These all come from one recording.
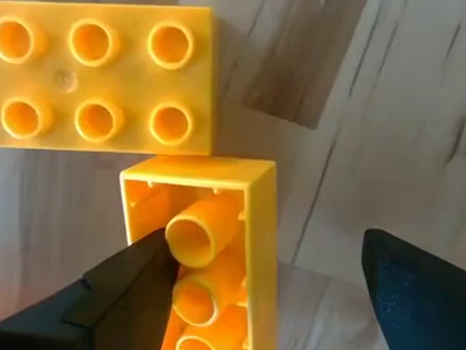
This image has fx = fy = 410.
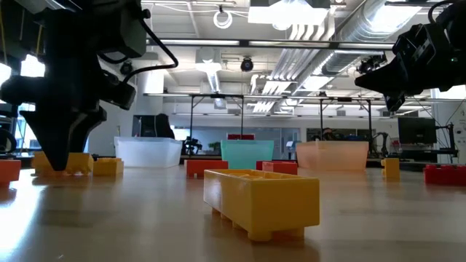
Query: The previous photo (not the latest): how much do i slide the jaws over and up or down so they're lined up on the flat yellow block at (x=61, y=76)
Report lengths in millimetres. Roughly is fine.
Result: left by 48 millimetres, up by 46 millimetres
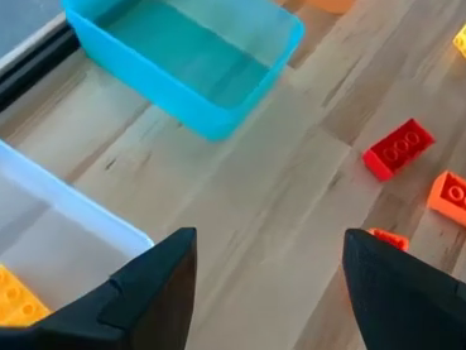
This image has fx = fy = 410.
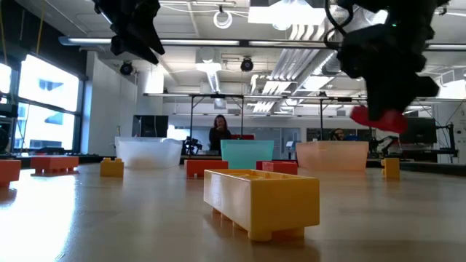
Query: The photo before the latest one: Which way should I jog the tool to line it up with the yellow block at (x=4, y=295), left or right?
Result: left
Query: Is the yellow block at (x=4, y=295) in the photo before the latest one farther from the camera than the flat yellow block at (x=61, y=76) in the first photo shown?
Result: yes
